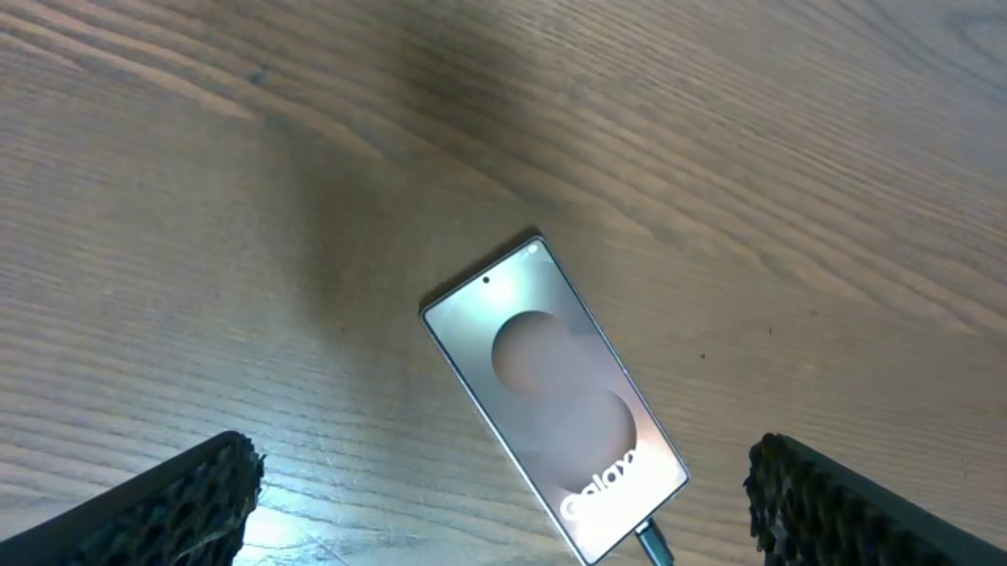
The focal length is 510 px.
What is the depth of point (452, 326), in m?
0.26
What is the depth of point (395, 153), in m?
0.27
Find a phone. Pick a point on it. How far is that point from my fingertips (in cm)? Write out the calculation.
Where the fingertips would meet: pixel (501, 464), depth ≈ 9.5 cm
Phone: pixel (515, 330), depth ≈ 26.5 cm
Ahead = object depth − fingertip depth = 26.5 − 9.5 = 17.0 cm
Right of the fingertips ≈ 0.5 cm
Down from the fingertips ≈ -0.9 cm
Straight-line distance = √(ahead² + right² + down²) = √(17.0² + 0.5² + (-0.9)²) = 17.0 cm
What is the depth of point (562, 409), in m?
0.27
